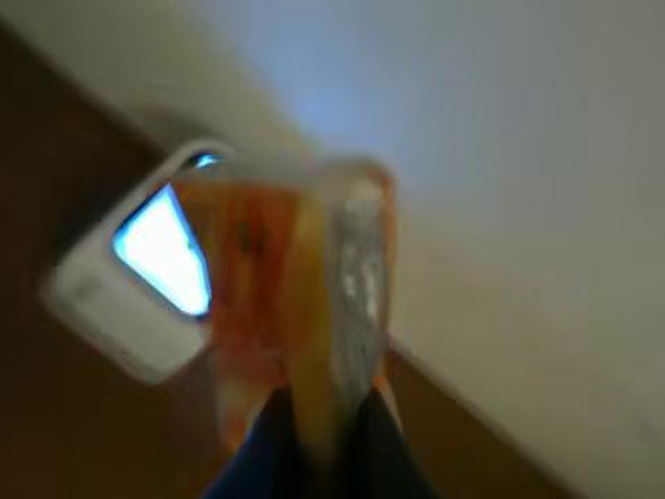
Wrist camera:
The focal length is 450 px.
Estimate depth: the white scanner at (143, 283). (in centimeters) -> The white scanner at (143, 283) sits about 23.5 cm away.
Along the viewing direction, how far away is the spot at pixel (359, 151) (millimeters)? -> Depth: 269 mm.
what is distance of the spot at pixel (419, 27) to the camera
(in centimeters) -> I'd estimate 20.7 cm.
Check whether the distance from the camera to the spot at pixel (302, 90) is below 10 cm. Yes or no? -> no
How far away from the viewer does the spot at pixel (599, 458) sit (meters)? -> Approximately 0.415 m.
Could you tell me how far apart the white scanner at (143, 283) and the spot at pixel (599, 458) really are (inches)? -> Around 16.7 in.
